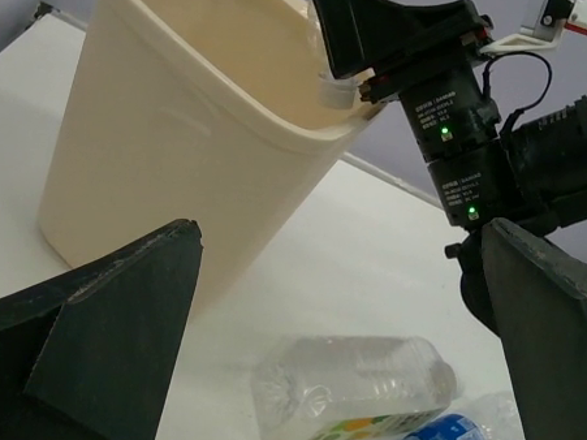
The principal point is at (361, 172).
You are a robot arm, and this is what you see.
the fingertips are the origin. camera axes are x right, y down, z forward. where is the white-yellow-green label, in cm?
(-0.4, 21.1, 29.5)
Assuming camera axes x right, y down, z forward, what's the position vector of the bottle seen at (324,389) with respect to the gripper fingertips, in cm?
(-2.5, 16.4, 27.2)
